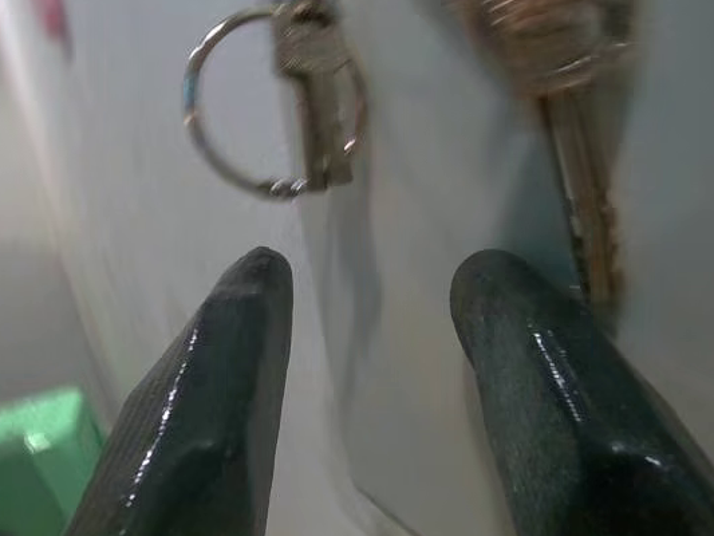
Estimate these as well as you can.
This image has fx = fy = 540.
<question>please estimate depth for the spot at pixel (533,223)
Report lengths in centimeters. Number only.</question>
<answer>8.2</answer>
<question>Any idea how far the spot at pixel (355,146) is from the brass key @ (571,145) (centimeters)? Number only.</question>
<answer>5.3</answer>
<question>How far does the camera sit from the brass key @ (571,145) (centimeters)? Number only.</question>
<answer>7.4</answer>
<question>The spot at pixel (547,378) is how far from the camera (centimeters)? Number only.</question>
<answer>7.2</answer>
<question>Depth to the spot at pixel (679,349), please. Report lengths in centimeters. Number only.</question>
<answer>7.0</answer>
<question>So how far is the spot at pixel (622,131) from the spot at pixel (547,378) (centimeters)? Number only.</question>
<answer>3.3</answer>
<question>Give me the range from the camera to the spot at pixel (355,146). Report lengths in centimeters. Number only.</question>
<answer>11.7</answer>
